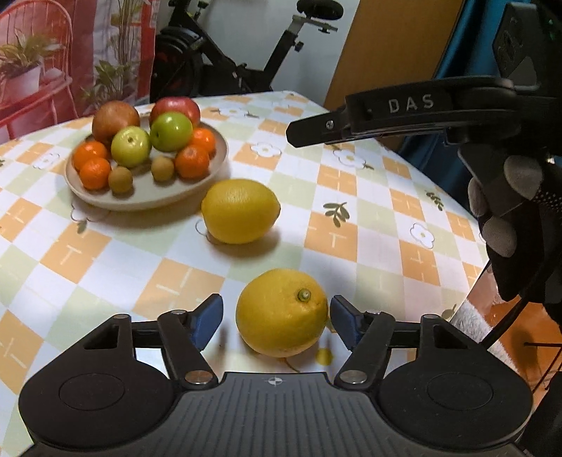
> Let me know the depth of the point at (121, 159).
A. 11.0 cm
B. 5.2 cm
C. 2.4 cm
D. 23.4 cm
D.
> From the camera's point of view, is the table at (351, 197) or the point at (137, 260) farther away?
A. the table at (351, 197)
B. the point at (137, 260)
A.
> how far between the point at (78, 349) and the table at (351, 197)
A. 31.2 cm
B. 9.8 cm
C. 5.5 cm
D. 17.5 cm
A.
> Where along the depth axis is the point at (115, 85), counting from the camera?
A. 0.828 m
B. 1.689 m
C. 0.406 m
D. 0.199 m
A.
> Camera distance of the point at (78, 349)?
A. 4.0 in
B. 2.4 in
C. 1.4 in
B.
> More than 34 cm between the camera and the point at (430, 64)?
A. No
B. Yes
B.
